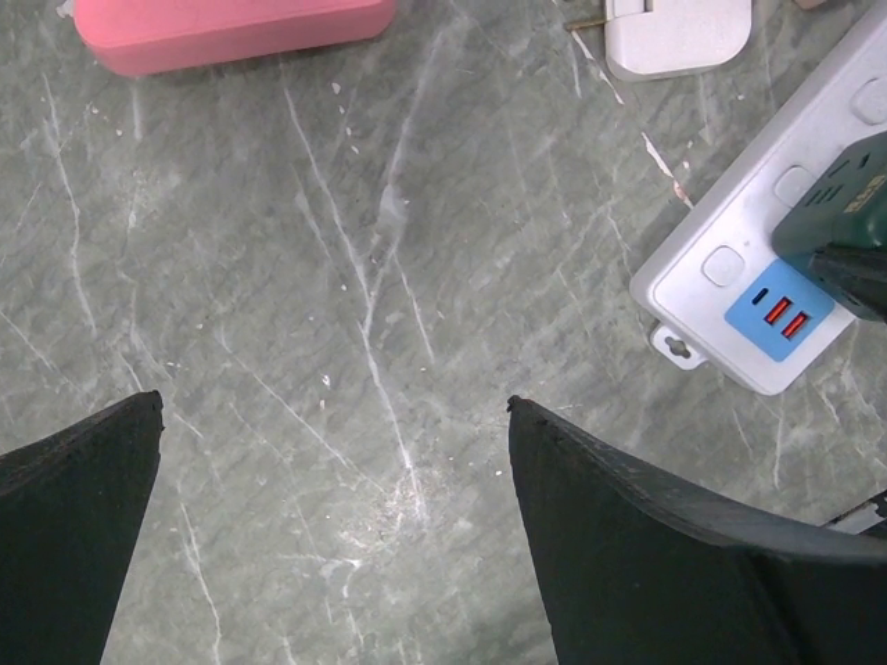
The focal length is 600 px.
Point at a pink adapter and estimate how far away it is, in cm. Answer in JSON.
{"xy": [144, 35], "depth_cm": 24.3}
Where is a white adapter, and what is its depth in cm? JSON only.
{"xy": [671, 38], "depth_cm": 25.3}
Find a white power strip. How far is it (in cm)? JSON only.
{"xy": [875, 86], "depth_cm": 23.7}
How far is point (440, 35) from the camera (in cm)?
27.6
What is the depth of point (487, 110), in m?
0.281
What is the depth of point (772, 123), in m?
0.256
